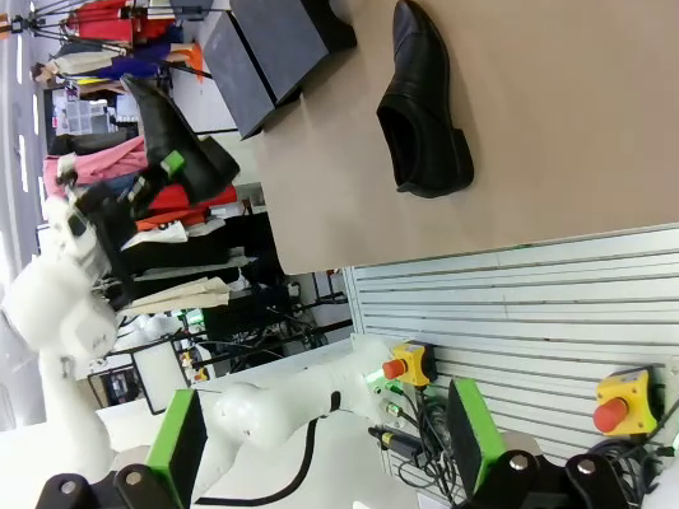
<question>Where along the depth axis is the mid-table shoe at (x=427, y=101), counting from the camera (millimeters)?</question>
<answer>~533 mm</answer>
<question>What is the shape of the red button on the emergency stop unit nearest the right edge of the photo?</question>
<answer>Round.</answer>
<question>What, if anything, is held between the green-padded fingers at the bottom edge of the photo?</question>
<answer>Nothing is held between the green-padded fingers.</answer>
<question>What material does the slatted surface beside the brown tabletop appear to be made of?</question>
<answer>The slatted surface appears to be made of metal.</answer>
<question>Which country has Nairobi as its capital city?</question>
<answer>Nairobi is the capital city of Kenya.</answer>
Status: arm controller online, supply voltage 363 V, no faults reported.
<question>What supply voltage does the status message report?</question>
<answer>The status message reports a supply voltage of 363 V.</answer>
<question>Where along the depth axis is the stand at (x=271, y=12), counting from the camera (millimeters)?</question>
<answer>~744 mm</answer>
